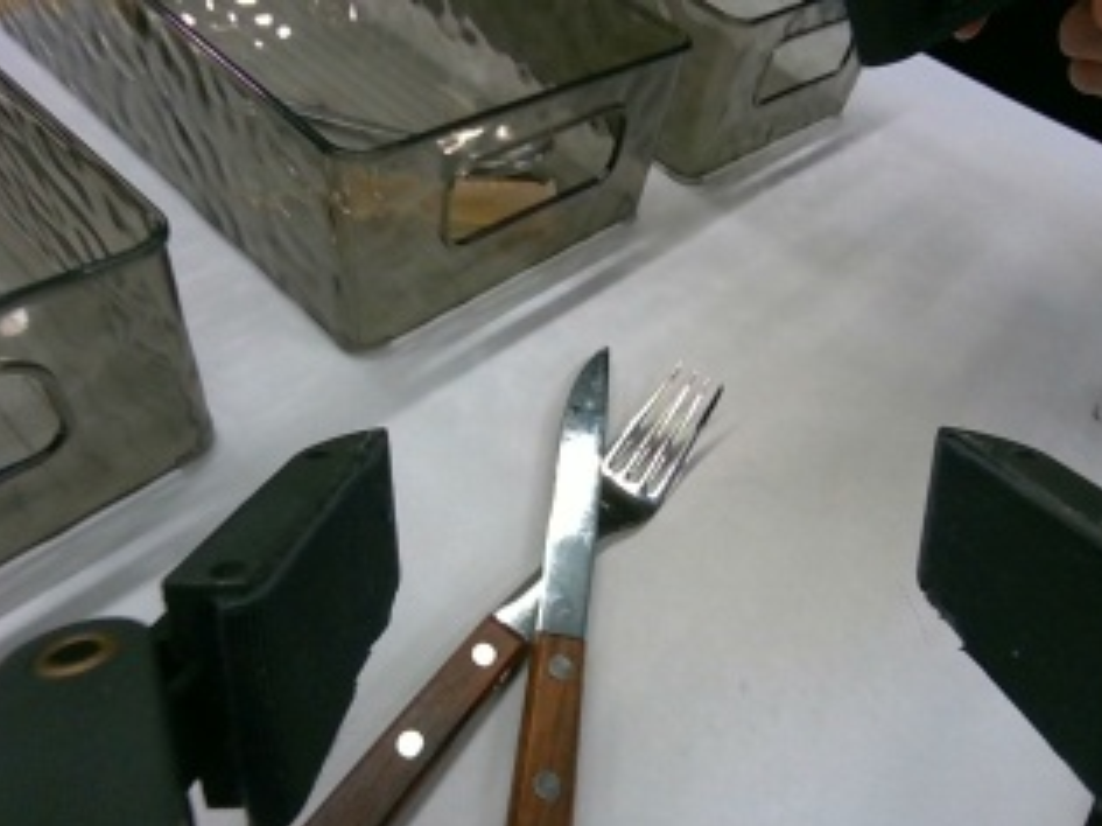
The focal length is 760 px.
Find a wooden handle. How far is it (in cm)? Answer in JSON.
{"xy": [425, 743], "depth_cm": 17.3}
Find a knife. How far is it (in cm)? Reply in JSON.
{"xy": [544, 785], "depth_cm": 17.1}
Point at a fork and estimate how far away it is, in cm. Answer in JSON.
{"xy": [645, 460], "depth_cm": 24.7}
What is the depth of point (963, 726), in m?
0.21
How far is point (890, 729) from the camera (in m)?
0.21
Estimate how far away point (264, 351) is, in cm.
24.5
